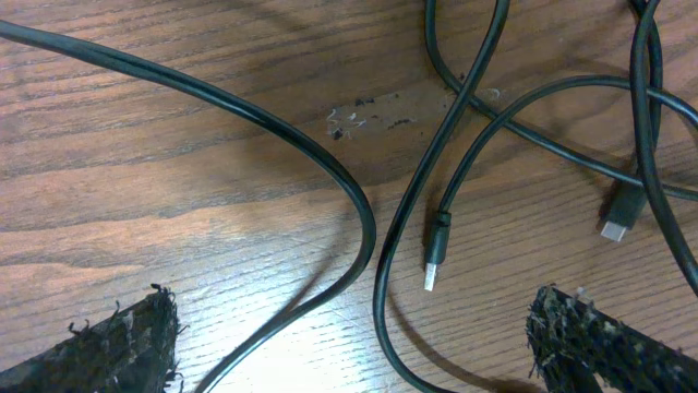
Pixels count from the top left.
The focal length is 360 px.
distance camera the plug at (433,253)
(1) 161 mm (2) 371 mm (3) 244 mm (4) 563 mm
(1)
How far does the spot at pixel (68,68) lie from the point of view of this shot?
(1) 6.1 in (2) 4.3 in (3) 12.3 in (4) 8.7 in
(1)
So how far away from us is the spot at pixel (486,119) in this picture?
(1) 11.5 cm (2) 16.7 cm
(2)
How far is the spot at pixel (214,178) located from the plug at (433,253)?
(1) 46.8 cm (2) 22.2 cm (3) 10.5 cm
(3)
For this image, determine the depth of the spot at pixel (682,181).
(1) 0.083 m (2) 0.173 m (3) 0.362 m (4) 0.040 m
(2)
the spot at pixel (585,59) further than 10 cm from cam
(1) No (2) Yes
(2)
